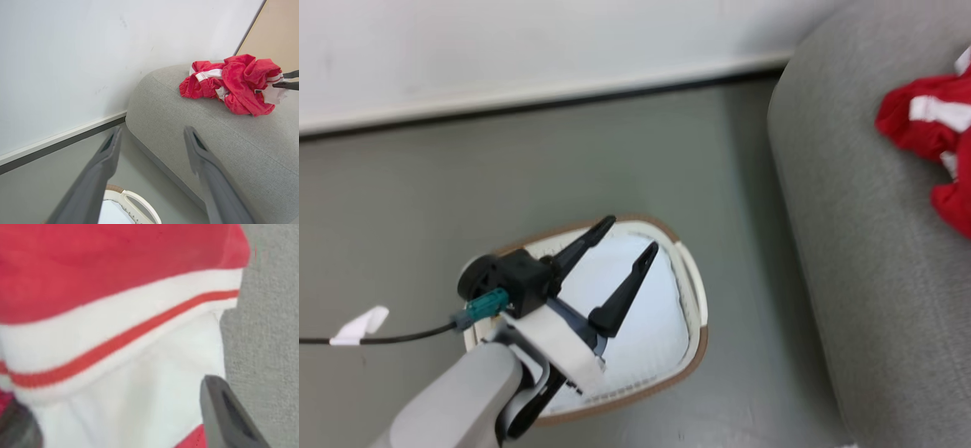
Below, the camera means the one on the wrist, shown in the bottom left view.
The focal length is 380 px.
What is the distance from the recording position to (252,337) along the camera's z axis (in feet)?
0.686

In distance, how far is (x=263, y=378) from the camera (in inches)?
7.93

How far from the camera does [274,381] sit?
0.203 m

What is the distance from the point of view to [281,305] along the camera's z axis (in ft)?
0.756
